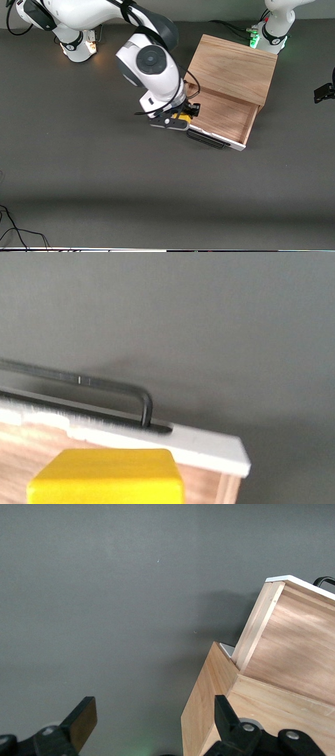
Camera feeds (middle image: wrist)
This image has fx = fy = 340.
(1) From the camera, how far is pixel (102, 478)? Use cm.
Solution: Roughly 10.2 centimetres.
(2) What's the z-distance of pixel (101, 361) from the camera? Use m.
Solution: Around 0.417 metres.
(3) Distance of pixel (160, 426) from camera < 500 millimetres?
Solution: yes
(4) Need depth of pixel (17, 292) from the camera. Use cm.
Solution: Its depth is about 41.3 centimetres.
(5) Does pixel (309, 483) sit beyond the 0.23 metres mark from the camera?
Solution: yes
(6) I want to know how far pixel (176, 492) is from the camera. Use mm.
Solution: The camera is 101 millimetres from pixel (176, 492).
